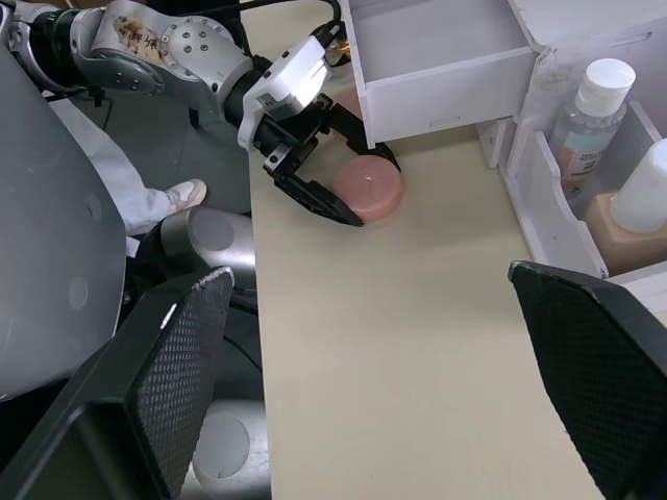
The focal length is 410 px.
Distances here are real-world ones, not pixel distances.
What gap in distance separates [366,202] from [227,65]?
0.479 ft

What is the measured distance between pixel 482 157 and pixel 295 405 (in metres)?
0.239

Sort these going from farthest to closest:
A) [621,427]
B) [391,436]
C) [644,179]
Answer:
[391,436], [644,179], [621,427]

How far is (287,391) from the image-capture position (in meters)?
0.272

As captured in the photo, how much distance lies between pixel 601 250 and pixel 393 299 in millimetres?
130

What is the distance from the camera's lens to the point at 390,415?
0.254 m

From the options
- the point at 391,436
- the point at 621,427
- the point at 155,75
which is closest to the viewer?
the point at 621,427

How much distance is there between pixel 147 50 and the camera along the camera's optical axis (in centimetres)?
30.4

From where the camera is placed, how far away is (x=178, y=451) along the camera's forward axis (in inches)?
2.68

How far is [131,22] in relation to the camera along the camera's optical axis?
11.95 inches

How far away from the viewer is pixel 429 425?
24.7cm

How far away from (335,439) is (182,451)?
204 mm

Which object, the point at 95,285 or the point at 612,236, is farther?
the point at 95,285

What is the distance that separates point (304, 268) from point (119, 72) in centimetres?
21.0

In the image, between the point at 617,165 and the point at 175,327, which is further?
the point at 617,165

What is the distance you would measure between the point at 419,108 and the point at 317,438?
0.717ft

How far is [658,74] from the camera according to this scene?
236 millimetres

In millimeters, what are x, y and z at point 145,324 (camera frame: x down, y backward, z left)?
(13, -67, 31)

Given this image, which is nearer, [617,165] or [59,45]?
[617,165]

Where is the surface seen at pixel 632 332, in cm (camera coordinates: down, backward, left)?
(1.4, -6.4, -4.8)

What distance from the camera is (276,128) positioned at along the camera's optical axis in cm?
29.8

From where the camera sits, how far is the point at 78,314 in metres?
0.258

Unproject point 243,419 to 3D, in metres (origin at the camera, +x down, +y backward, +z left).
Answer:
(0.167, -0.388, 0.085)
